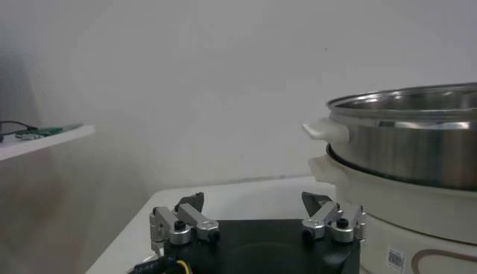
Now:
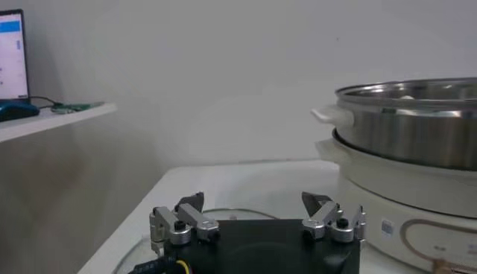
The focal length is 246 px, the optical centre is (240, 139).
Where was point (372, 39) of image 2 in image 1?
[361, 48]
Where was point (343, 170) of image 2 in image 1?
[341, 192]
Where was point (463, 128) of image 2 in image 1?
[473, 142]
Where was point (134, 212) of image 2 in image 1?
[113, 245]
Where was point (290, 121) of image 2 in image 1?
[281, 137]
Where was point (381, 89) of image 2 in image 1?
[376, 99]
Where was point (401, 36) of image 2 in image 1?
[391, 44]
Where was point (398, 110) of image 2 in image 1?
[397, 123]
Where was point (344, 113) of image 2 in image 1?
[338, 127]
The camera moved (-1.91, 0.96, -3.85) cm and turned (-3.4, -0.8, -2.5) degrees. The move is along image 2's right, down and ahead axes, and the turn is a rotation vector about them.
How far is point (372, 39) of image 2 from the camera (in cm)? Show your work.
Match in image 1: (361, 48)
Lens distortion: small
Without the rotation = (361, 48) rotated by (3.4, 0.8, 2.5) degrees = (373, 36)
Parallax in y = 36 − 39 = -3 px, too small to triangulate
Estimated depth ≈ 61.3 cm
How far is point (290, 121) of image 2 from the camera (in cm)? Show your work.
Match in image 1: (281, 137)
Lens distortion: small
Without the rotation = (281, 137) rotated by (3.4, 0.8, 2.5) degrees = (285, 124)
Parallax in x = 285 − 290 = -5 px, too small to triangulate
Estimated depth ≈ 68.6 cm
